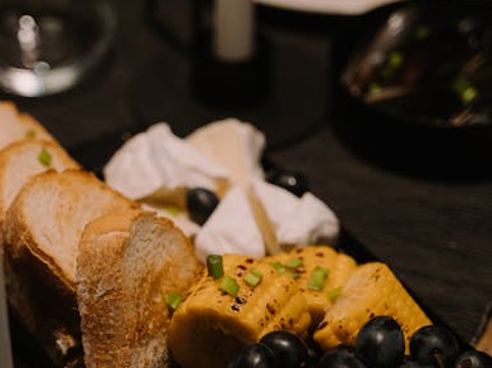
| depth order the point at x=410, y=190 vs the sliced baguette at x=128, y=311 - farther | point at x=410, y=190 |
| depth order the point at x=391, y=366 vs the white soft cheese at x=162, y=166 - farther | white soft cheese at x=162, y=166 |
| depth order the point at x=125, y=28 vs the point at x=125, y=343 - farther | point at x=125, y=28 |
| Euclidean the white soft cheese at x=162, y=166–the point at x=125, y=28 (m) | 0.223 |
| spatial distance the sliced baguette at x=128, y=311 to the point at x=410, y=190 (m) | 0.221 |
